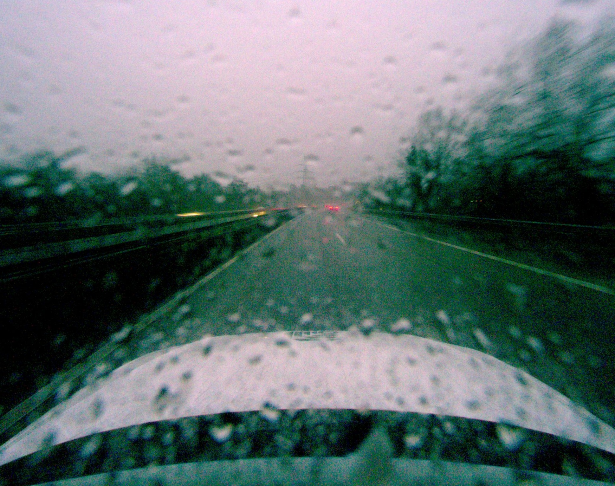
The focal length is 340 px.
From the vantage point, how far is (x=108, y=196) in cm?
3548

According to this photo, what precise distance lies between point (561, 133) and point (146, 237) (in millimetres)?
21680

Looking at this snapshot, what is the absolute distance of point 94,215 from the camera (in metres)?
31.0

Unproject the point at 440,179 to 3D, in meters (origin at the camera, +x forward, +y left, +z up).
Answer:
(37.11, -14.65, 6.93)

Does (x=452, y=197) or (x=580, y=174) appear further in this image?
(x=452, y=197)

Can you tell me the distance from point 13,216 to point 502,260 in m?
29.2

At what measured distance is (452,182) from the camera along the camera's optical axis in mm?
35455

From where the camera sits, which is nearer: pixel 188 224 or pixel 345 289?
pixel 345 289

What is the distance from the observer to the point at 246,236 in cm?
1633

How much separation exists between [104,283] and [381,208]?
4525cm

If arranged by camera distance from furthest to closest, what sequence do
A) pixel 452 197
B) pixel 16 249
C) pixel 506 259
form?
pixel 452 197 > pixel 506 259 > pixel 16 249

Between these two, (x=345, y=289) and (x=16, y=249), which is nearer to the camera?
(x=16, y=249)

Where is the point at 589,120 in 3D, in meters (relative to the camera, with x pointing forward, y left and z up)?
(16.31, -13.93, 6.00)

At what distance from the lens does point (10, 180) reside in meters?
26.4

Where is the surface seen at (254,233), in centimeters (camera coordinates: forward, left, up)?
(1800, 278, 53)

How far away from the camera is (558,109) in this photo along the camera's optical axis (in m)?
19.7

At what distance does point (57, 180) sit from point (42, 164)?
157 inches

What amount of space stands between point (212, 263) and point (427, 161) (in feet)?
117

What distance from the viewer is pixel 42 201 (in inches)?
1056

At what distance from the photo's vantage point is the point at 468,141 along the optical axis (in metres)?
22.2

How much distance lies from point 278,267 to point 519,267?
19.2ft

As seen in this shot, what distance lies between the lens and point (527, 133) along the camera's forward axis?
19.7 metres

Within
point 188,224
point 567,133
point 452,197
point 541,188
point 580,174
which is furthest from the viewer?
point 452,197
